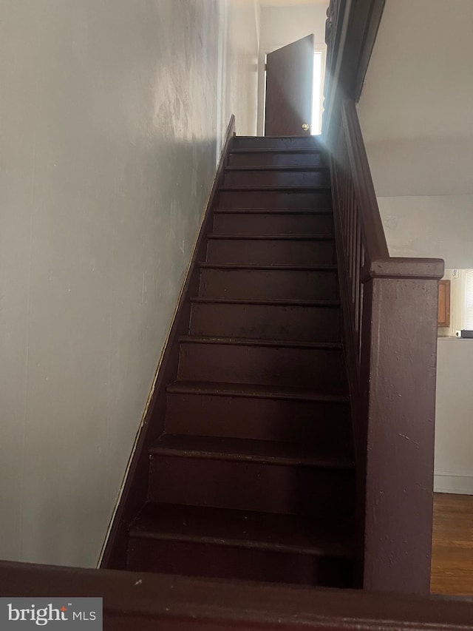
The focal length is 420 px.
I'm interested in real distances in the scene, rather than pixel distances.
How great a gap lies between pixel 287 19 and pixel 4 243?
19.5ft

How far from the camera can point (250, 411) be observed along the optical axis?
1663 mm

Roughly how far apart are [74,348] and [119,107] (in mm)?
695

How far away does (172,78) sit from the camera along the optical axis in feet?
5.61

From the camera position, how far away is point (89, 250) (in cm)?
102

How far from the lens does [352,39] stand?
1962 mm

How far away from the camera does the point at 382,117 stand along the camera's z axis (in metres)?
2.41

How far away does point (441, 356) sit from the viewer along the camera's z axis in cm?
312

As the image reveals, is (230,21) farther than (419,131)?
Yes

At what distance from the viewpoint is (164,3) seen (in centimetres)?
160

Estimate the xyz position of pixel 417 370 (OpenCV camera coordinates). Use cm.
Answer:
(43, 13, 100)

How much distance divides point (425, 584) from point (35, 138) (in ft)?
4.16

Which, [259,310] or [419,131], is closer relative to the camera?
[259,310]

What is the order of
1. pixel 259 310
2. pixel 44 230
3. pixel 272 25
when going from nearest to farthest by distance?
pixel 44 230 → pixel 259 310 → pixel 272 25

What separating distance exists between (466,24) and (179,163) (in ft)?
4.28

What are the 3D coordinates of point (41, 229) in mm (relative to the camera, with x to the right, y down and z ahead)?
(-378, -167, 812)

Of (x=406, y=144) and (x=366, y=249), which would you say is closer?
(x=366, y=249)

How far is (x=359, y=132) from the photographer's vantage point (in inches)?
69.6

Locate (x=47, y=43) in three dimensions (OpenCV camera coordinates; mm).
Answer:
(-366, -527, 809)

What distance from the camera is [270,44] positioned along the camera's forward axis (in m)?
5.37

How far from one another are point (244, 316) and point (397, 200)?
2.08 metres

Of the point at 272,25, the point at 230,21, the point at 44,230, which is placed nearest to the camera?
the point at 44,230

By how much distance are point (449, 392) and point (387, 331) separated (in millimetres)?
2462
